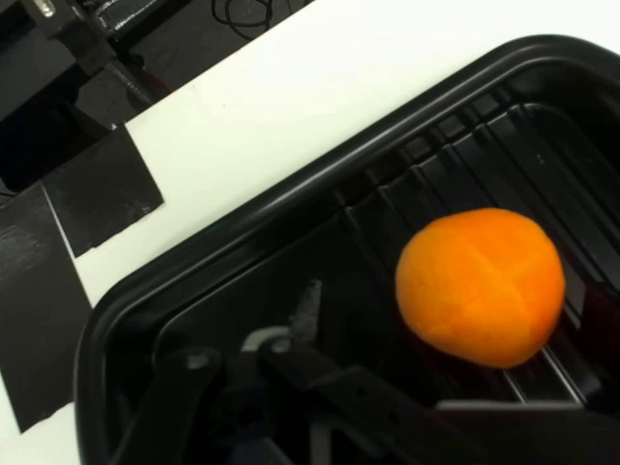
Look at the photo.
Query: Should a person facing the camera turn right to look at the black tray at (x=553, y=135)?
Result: no
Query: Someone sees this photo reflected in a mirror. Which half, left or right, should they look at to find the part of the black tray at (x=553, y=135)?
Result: left
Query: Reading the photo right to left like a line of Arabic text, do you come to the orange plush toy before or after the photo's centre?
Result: before
